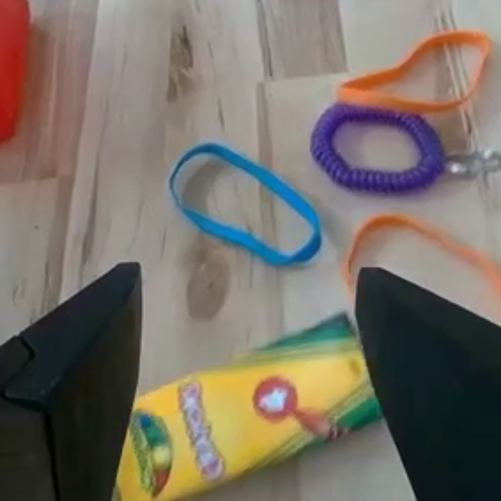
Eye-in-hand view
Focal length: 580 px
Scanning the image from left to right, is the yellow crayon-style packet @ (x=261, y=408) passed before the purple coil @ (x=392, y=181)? yes
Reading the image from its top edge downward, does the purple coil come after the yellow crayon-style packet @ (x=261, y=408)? no
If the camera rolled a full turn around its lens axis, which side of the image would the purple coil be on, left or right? right
